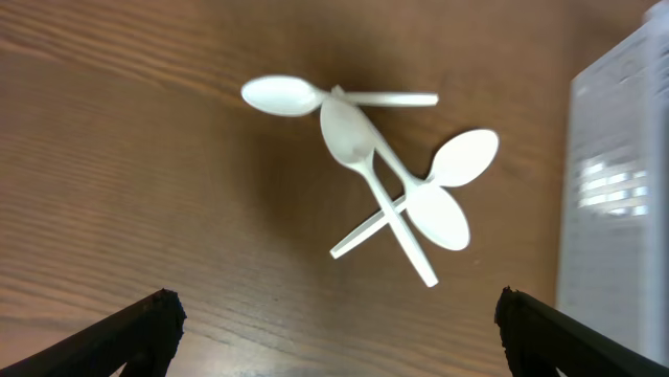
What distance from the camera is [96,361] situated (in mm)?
63

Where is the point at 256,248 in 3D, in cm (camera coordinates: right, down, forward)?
(-6.2, 4.6, 26.1)

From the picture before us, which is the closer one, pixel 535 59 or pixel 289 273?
pixel 289 273

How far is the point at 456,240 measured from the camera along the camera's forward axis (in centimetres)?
26.5

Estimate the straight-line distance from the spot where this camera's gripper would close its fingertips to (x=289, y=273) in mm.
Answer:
172

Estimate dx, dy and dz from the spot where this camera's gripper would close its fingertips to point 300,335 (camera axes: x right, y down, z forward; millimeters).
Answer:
(-26, 76, 158)

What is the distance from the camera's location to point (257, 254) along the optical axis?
0.854ft

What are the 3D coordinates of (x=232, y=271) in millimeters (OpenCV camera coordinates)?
(-79, 63, 255)

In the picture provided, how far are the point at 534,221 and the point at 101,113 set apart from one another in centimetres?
37.1

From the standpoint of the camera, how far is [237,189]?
26.8 cm

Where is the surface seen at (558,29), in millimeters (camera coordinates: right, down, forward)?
(226, -161, 341)

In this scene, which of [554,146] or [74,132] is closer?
[74,132]

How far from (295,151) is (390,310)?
0.148 m

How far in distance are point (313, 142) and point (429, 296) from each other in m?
0.157

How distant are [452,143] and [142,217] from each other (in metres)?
0.254

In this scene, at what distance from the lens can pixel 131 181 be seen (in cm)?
25.8

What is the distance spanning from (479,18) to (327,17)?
15.0 cm

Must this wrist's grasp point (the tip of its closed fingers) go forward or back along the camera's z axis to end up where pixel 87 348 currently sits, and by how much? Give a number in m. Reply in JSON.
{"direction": "back", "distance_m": 0.034}

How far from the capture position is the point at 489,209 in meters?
0.294

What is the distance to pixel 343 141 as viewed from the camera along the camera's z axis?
27.8 cm

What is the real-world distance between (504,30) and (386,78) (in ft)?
0.447

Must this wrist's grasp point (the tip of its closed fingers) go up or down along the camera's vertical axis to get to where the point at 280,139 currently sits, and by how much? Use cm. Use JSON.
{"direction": "up", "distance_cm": 7.4}

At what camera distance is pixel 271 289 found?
25.7cm

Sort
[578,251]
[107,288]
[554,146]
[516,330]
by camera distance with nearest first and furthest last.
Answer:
[516,330]
[107,288]
[578,251]
[554,146]

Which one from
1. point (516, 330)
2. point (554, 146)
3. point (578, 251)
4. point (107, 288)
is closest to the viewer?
point (516, 330)

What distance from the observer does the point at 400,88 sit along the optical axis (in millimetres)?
304
